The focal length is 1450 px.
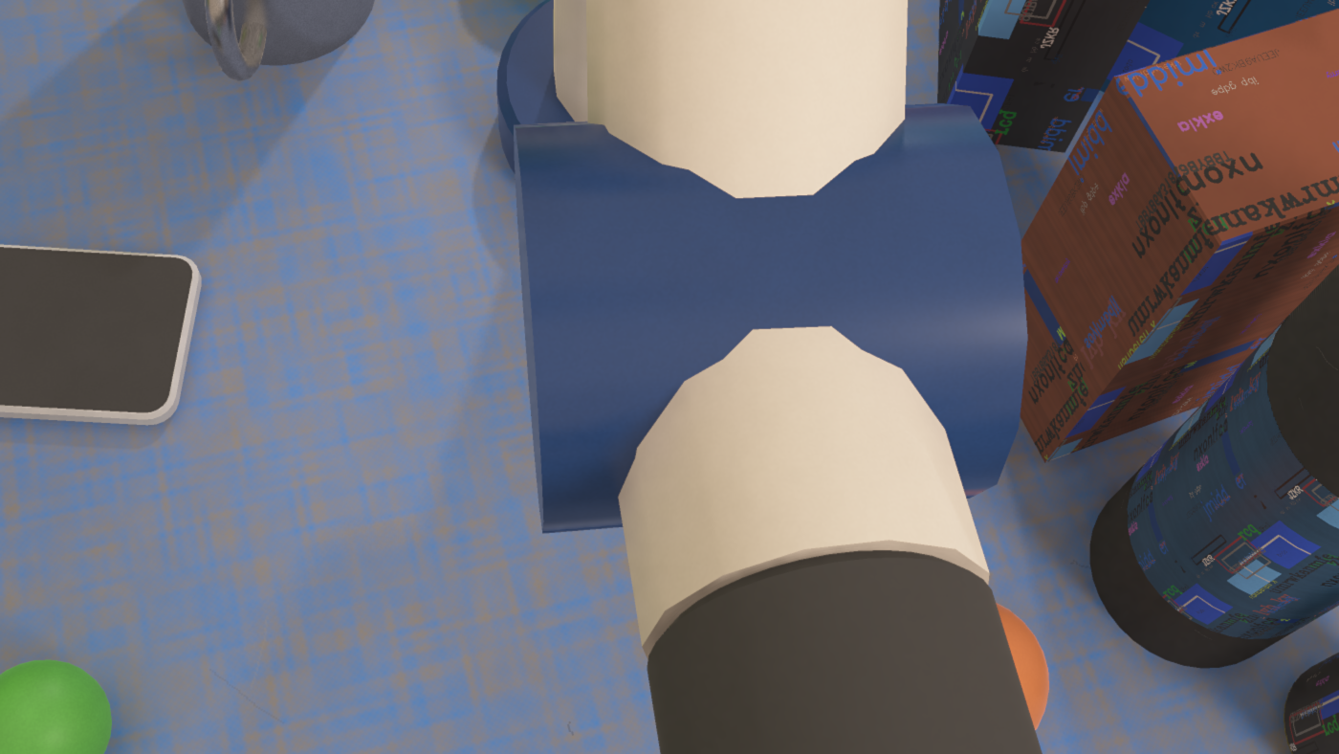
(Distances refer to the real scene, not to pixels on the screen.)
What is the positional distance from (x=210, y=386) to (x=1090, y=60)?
36.1 centimetres

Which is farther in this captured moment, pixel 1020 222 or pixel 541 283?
pixel 1020 222

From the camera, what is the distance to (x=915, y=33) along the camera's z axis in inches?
25.38

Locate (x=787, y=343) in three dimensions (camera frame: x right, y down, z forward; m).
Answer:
(0.021, -0.006, 0.257)

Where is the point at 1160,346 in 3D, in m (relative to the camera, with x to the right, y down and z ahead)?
(0.162, -0.010, 0.478)

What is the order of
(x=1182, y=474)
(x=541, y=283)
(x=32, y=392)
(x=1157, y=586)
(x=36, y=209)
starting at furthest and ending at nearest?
1. (x=36, y=209)
2. (x=32, y=392)
3. (x=1157, y=586)
4. (x=1182, y=474)
5. (x=541, y=283)

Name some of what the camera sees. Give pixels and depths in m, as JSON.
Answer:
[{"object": "box", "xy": [1180, 232], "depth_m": 0.427}]

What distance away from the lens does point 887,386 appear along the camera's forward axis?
0.259 meters

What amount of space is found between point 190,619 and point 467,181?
20.4 centimetres

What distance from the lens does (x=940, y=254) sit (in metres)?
0.263

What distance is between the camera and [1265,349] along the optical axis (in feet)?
1.371

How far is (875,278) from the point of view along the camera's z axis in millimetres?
261

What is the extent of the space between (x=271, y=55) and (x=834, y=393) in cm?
42.7

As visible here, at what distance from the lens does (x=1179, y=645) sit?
513mm

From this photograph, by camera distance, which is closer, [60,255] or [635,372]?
[635,372]

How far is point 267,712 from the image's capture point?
49.7cm

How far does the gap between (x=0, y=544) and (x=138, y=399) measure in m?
0.069

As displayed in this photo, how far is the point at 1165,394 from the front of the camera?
536mm
